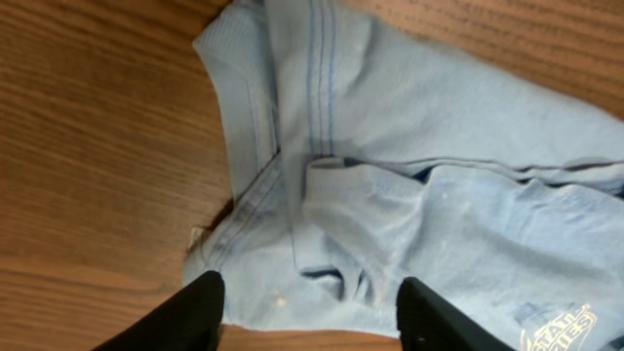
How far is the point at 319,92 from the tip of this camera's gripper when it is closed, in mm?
84

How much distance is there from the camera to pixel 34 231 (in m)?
0.167

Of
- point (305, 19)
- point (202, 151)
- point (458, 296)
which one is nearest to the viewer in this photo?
point (305, 19)

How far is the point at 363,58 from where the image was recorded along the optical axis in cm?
13.5

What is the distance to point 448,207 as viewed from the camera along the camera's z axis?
0.170m

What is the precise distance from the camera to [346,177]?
0.517 ft

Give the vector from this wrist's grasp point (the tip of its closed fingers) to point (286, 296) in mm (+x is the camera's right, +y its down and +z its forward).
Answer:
(-15, 38, 94)

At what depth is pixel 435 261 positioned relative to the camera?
0.180 metres

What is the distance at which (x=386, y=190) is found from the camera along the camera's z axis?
16.1cm

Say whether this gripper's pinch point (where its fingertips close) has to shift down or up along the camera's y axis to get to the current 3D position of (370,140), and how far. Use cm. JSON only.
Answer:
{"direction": "up", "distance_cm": 5.1}

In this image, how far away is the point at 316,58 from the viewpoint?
134 millimetres

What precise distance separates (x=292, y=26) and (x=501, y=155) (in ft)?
0.399

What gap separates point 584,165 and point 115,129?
239mm

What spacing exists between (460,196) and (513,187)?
3.0 centimetres

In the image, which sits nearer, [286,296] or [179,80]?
[179,80]

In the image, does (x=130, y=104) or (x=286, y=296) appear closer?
(x=130, y=104)

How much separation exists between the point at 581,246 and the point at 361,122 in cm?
15.6

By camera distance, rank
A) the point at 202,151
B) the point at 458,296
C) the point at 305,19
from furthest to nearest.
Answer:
the point at 458,296 → the point at 202,151 → the point at 305,19

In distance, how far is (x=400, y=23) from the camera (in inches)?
5.30

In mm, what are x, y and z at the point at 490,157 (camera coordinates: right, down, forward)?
(92, -10, 162)

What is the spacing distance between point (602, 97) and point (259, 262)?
196mm

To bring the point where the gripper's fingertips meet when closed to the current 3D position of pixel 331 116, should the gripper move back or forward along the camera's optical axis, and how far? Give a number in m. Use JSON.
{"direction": "forward", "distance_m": 0.051}

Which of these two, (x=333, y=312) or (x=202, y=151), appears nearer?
(x=202, y=151)

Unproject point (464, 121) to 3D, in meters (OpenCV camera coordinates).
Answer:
(0.073, -0.027, 0.152)

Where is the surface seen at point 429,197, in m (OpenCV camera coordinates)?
(0.061, 0.011, 0.167)

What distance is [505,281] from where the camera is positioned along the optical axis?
18.5 centimetres

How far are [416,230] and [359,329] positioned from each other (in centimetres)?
8.2
